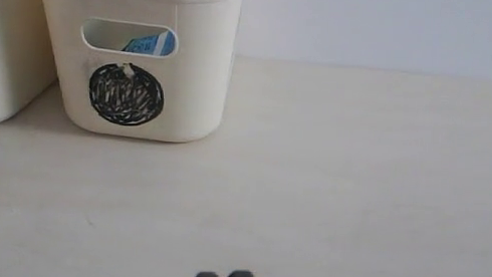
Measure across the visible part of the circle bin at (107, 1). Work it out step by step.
True size ~ 15.8 cm
Opposite edges: (53, 48), (233, 48)
Size in the image = 233 - 53 = 180 px
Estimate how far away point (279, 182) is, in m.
0.445
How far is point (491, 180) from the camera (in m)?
0.475
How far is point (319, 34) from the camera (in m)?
0.642
